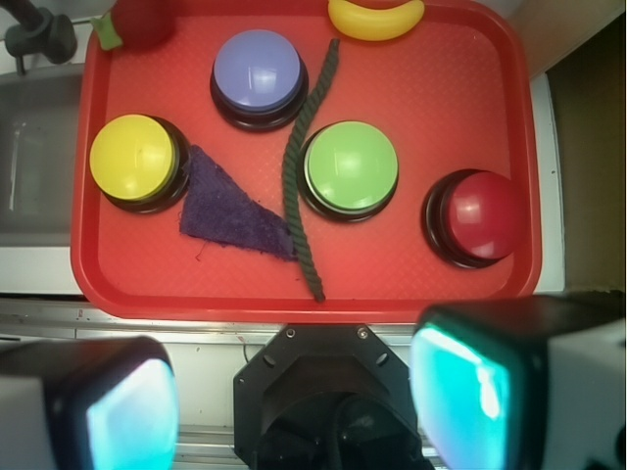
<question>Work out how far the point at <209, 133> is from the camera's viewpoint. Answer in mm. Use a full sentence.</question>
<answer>The camera sees the point at <209, 133> at a depth of 287 millimetres.</answer>
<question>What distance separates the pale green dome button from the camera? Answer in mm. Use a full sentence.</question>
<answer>The distance from the camera to the pale green dome button is 261 millimetres.</answer>
